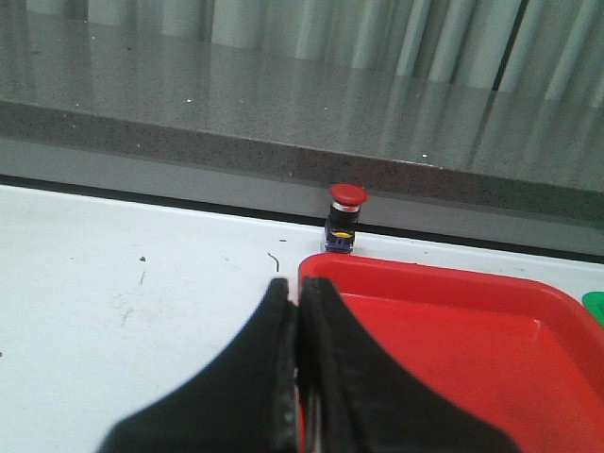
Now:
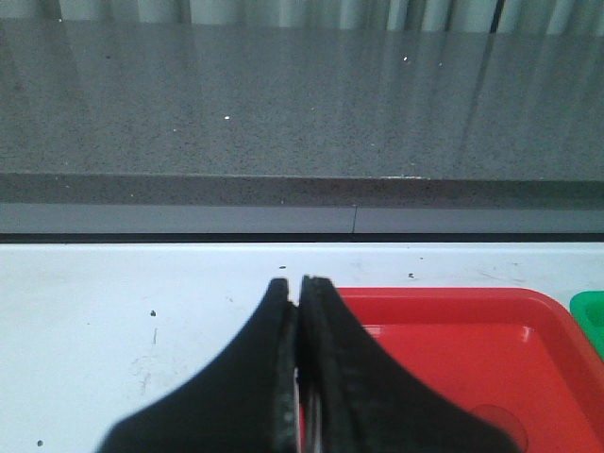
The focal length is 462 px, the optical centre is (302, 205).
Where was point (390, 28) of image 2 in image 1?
[398, 73]
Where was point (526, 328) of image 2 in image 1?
[536, 322]
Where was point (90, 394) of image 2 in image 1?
[63, 316]
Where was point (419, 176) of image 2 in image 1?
[431, 165]
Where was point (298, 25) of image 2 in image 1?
[312, 59]
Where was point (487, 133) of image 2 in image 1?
[495, 148]
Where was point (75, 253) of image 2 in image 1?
[65, 200]
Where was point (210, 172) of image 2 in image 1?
[223, 132]
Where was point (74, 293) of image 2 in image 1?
[59, 230]
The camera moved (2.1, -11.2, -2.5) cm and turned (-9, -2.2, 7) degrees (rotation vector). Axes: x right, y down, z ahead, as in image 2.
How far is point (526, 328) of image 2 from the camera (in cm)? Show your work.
Match in image 1: (536, 322)
Lens distortion: small
Corrected for the turn = (536, 322) rotated by (9, 2.2, -7) degrees = (561, 219)
Shift in y = 219 - 328 = -109 px
Pixels from centre = 219 - 205 = 14 px
Depth = (focal length * move down - pixels from centre * move ahead) / shift = (462 * (-11.2) - 14 * (-2.5)) / (-109) = (-5174.4 - (-35)) / (-109) = -5139.4 / (-109) = 47.2 cm
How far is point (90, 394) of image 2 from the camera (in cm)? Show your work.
Match in image 1: (63, 316)
Lens distortion: small
Corrected for the turn = (63, 316) rotated by (9, 2.2, -7) degrees = (102, 266)
Shift in y = 266 - 394 = -128 px
Pixels from centre = 266 - 205 = 61 px
Depth = (focal length * move down - pixels from centre * move ahead) / shift = (462 * (-11.2) - 61 * (-2.5)) / (-128) = (-5174.4 - (-152.5)) / (-128) = -5021.9 / (-128) = 39.2 cm
